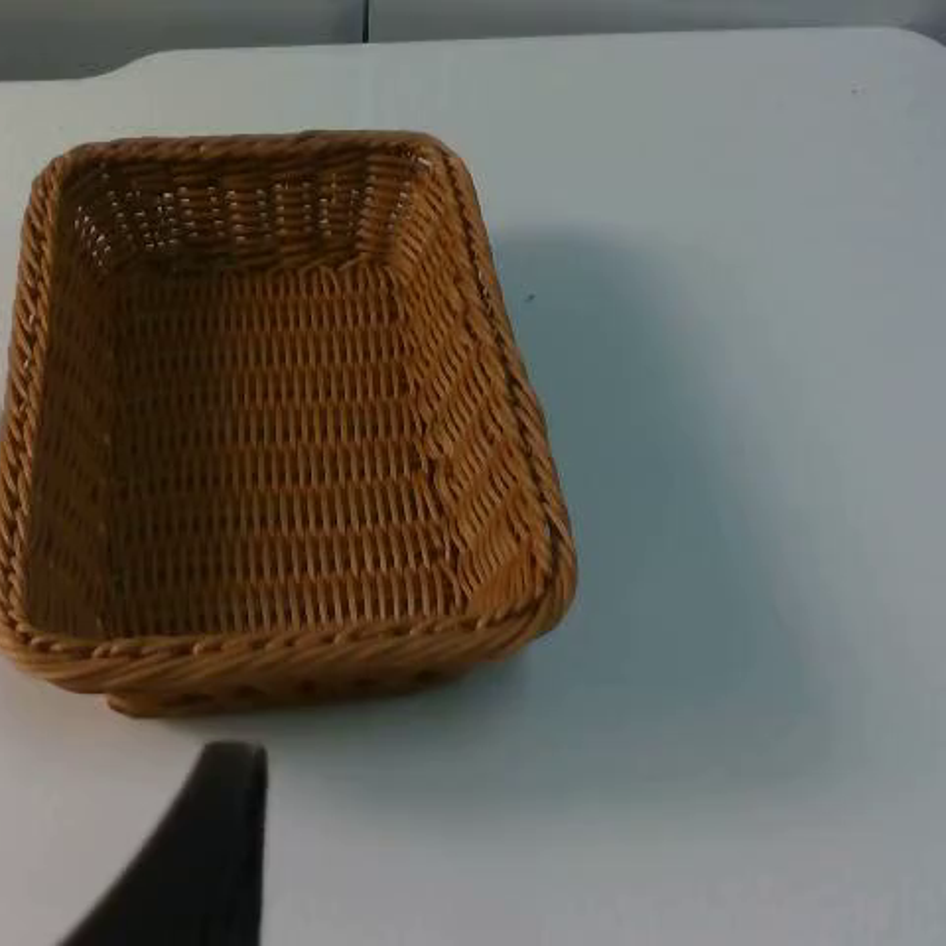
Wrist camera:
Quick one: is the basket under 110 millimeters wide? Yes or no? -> No
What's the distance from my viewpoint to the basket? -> 547 millimeters
